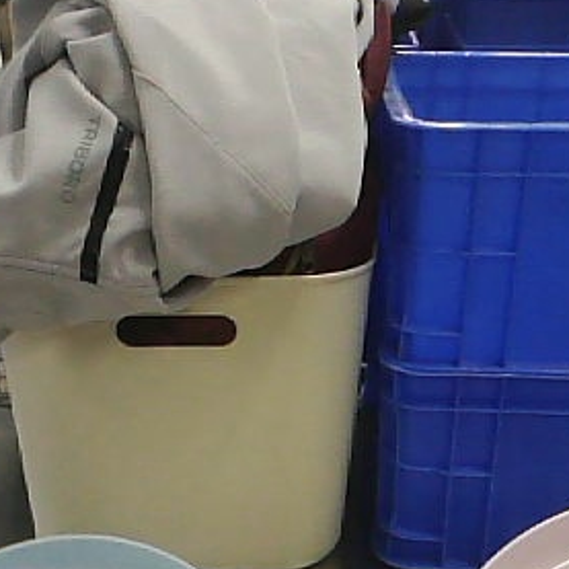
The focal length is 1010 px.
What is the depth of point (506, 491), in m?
0.703
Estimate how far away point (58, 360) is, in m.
0.647
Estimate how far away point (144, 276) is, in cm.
53.3
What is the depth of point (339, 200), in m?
0.563
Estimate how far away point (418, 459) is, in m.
0.700
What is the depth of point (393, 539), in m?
0.733
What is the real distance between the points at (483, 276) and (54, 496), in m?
0.324
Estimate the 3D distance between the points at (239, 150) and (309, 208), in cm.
5.5
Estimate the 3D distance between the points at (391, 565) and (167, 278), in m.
0.305
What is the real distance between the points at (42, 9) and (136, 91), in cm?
14.4
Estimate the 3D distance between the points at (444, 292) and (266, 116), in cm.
17.6
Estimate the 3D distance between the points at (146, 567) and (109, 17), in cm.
28.6
